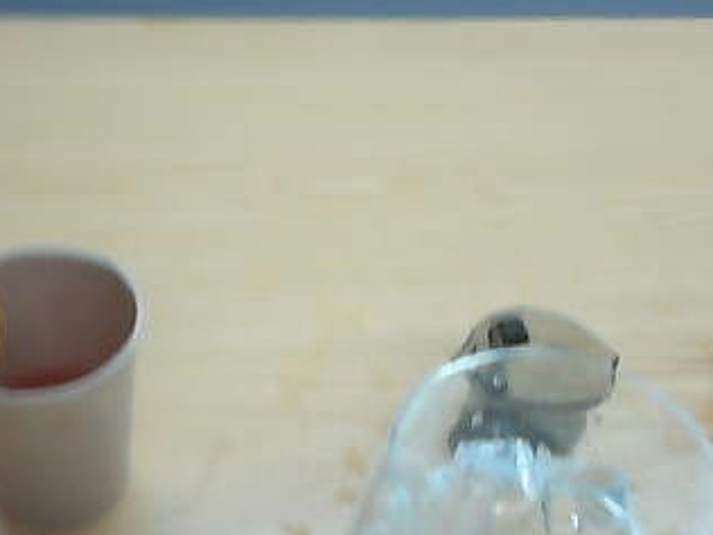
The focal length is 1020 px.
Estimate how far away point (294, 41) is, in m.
0.687
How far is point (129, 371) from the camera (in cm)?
35.6
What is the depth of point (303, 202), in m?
0.566
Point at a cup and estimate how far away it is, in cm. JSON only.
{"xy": [48, 411], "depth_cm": 33.7}
